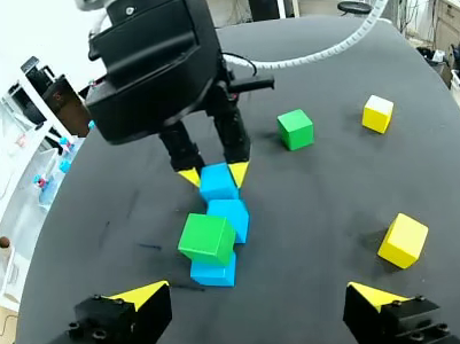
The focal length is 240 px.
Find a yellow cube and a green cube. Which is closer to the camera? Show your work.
Yellow cube: pixel (404, 239), depth ≈ 16.1 cm
Green cube: pixel (295, 124), depth ≈ 24.5 cm
Comparison: 16.1 < 24.5
Closer to the camera: yellow cube
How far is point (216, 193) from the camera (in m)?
0.218
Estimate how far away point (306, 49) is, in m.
0.400
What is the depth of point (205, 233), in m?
0.166
